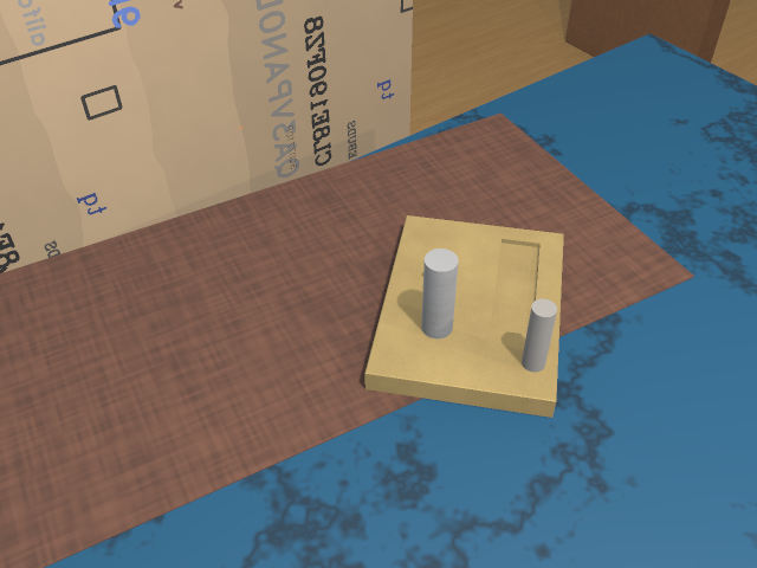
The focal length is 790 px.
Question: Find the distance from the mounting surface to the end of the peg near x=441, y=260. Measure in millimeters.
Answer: 49

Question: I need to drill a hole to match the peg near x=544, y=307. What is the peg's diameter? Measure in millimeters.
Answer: 12

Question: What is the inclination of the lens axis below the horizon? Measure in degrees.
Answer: 45

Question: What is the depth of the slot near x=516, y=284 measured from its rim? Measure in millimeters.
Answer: 3

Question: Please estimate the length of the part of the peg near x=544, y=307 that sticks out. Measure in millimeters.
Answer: 41

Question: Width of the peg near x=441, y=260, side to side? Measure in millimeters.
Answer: 17

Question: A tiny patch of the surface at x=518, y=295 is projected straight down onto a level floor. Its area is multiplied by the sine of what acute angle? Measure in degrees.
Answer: 90

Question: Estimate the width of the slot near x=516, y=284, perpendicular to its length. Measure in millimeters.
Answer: 23

